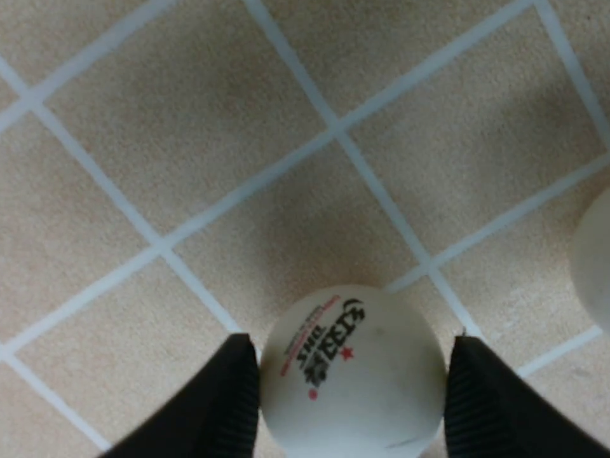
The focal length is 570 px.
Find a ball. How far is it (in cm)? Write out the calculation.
Position in the image: (351, 363)
Edge pixels: (260, 371), (445, 371)
Size in pixels = 445 - 260 = 185 px
True size: about 3.6 cm
Depth = focal length * true size / size in pixels = 570 * 3.6 / 185 = 11.1 cm
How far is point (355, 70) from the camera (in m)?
0.12
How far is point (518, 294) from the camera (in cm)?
13.9
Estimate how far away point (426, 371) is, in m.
0.11
